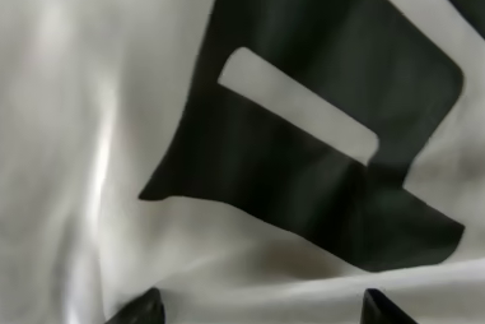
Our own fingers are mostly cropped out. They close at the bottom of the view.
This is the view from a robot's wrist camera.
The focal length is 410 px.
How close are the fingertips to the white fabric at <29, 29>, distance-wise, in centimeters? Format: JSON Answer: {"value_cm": 7.4}
